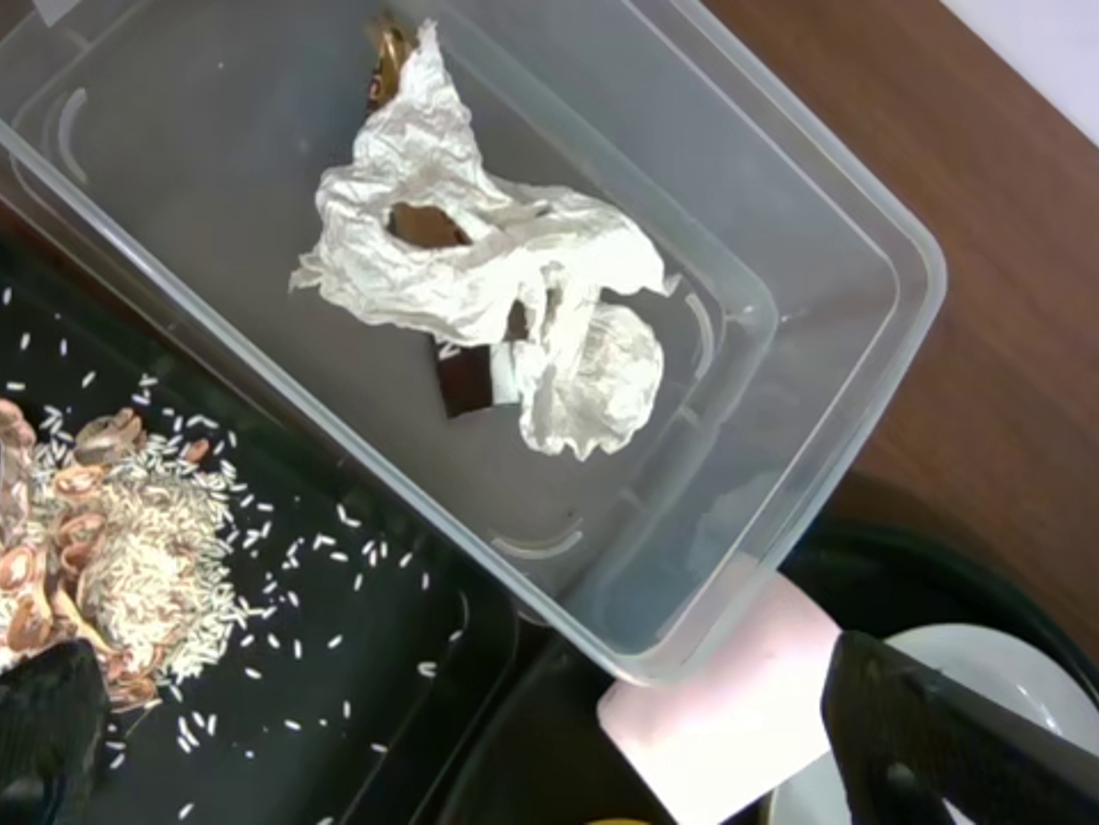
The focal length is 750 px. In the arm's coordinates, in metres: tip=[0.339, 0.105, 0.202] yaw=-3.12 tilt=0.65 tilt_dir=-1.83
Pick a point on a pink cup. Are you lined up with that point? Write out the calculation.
Pink cup: at (733, 711)
Where the gripper would land if lowered straight down: (357, 581)
Gap right in the image ≈ 0.132 m
Gap up in the image ≈ -0.044 m
Image right, in the arm's axes = (cos(yaw), sin(yaw)) = (cos(-3.12), sin(-3.12)) = (-1.000, -0.022)
Image up, in the arm's axes = (-sin(yaw), cos(yaw)) = (0.022, -1.000)
Move = gap right · image right + gap up · image up = 0.132 · (-1.000, -0.022) + (-0.044) · (0.022, -1.000) = (-0.133, 0.041) m
Goal = tip + move = (0.339, 0.105) + (-0.133, 0.041) = (0.206, 0.146) m
Distance to move = √((-0.133)² + 0.041²) = 0.139 m
Lined up (within 0.02 m)? 0.139 ≥ 0.02, so no
